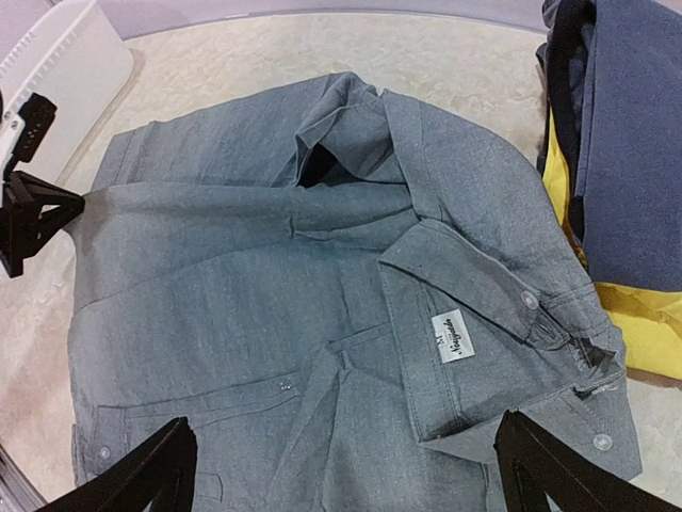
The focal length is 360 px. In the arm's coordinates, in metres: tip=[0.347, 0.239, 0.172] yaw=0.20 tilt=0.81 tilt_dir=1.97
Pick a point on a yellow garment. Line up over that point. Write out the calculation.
Yellow garment: at (647, 315)
Going straight down, the gripper lands at: (391, 408)
Offset right in the picture ≈ 0.176 m
Offset up in the picture ≈ 0.039 m
Picture right, in the arm's axes = (cos(yaw), sin(yaw)) = (cos(0.20), sin(0.20)) = (0.980, 0.199)
Picture up, in the arm's axes = (-sin(yaw), cos(yaw)) = (-0.199, 0.980)
Move = offset right * picture right + offset up * picture up = 0.176 * (0.980, 0.199) + 0.039 * (-0.199, 0.980) = (0.165, 0.073) m
Goal = tip + move = (0.347, 0.239) + (0.165, 0.073) = (0.512, 0.312) m
Length of the move = sqrt(0.165^2 + 0.073^2) = 0.180 m
Lined up to begin with (within 0.02 m)? 0.180 >= 0.02, so no
